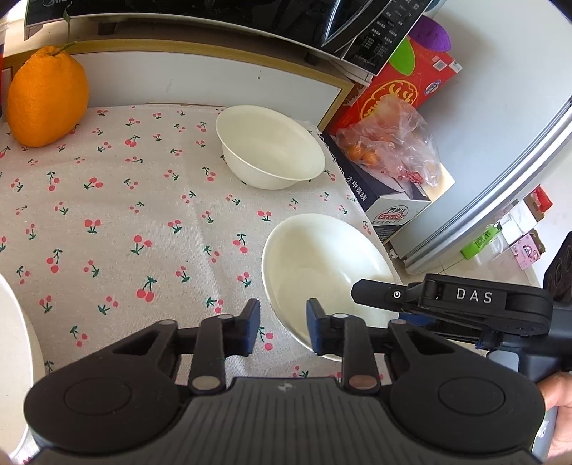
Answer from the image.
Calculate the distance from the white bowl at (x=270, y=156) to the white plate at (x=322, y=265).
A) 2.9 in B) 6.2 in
B
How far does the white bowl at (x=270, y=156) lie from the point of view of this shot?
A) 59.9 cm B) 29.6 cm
B
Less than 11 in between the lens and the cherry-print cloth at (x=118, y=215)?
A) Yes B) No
A
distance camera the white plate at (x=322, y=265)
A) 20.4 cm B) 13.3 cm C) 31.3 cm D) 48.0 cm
A
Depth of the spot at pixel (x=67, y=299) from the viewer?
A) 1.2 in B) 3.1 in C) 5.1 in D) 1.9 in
C
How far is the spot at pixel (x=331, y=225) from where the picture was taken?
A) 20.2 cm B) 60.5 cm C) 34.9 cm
A
